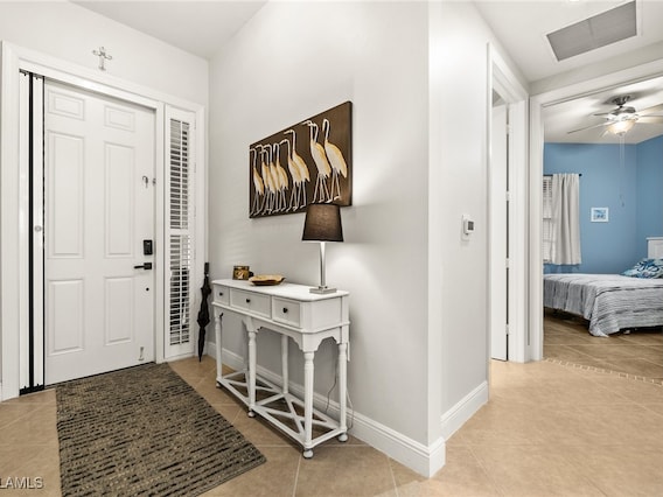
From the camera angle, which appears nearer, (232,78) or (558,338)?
(232,78)

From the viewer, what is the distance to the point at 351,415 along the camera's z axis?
1.94m

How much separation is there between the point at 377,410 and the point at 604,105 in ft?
15.3

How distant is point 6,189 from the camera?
239 cm

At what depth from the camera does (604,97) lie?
392 cm

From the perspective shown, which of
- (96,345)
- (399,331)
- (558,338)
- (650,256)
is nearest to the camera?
(399,331)

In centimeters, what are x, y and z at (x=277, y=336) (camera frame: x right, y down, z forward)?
(-38, 63, 248)

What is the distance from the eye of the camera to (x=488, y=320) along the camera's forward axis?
2.42 metres

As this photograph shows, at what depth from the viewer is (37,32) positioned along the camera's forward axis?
8.38 ft

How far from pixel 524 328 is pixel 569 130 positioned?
145 inches

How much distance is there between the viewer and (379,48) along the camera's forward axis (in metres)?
1.82

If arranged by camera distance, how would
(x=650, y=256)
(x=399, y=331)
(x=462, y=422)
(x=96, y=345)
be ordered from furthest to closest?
(x=650, y=256), (x=96, y=345), (x=462, y=422), (x=399, y=331)

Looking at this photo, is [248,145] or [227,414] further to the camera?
[248,145]

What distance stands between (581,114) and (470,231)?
3734 millimetres

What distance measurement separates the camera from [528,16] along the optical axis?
2.38 meters

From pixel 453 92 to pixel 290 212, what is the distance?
1245 mm

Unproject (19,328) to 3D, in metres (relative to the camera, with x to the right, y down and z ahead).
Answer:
(-2.15, 0.55, 2.44)

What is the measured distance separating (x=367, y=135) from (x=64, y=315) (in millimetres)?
2630

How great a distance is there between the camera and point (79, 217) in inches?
109

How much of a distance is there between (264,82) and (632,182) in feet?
21.2

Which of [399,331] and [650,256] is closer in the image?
[399,331]

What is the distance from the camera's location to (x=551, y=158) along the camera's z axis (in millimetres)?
5940

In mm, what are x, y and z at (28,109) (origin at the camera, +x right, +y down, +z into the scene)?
(-2145, -989, 2501)
